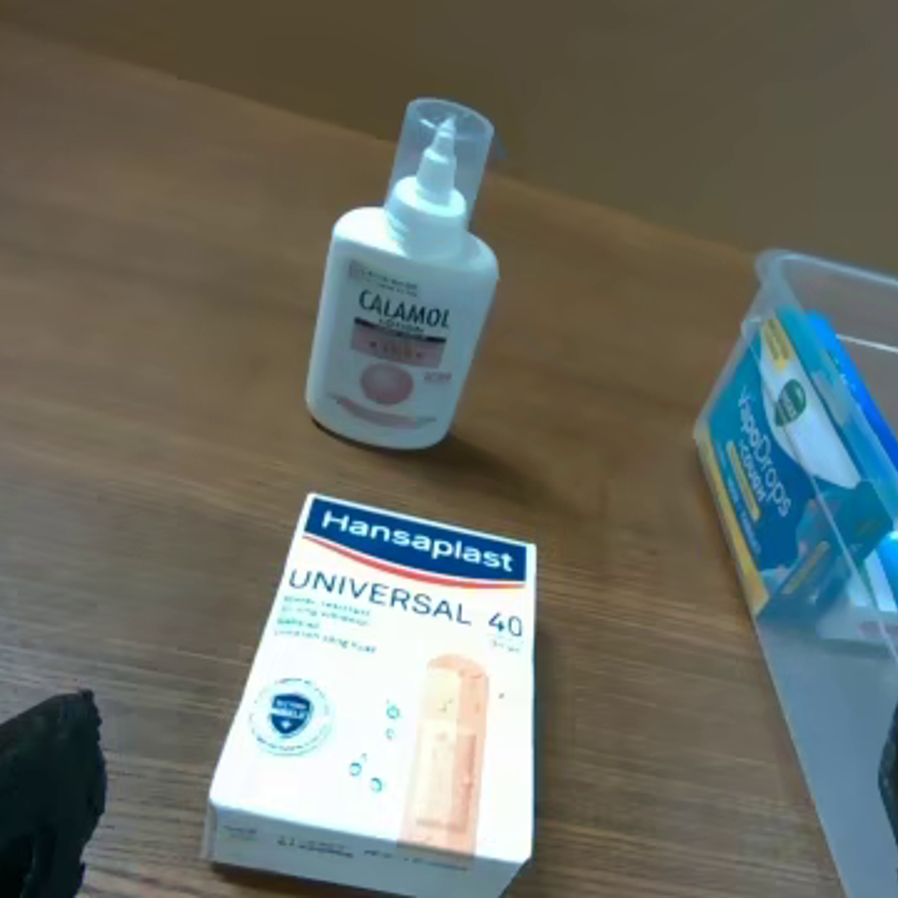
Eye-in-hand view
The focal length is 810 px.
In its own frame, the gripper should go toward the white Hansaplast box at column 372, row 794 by 1 inch to the left and 4 inches down.
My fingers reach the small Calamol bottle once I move 1 inch to the left, 0 inches up and 8 inches forward.
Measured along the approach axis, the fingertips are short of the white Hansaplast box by 3 inches.
